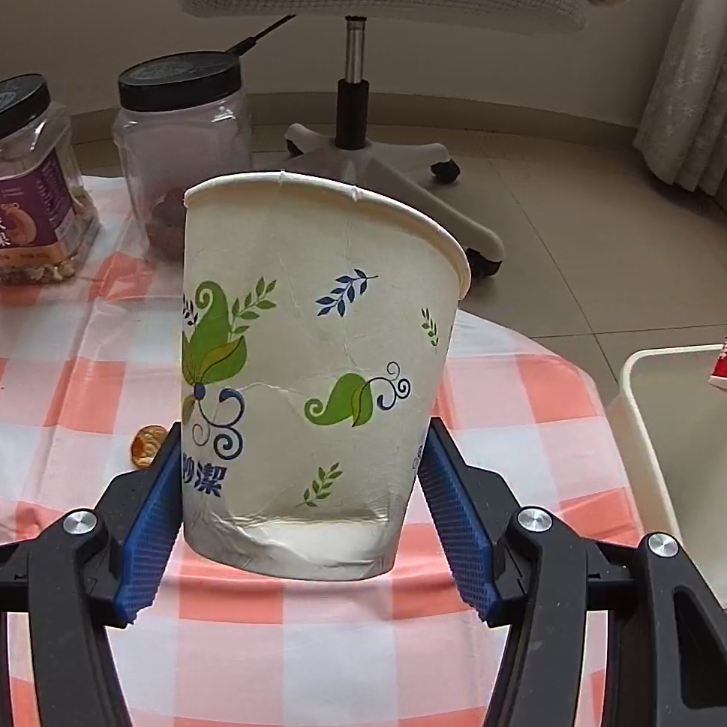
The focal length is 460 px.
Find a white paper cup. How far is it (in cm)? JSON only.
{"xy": [322, 292], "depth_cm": 8.8}
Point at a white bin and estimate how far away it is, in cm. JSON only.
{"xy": [693, 431], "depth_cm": 36.7}
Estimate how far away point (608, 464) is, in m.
0.250
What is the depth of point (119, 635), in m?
0.186
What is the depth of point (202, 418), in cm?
9.0
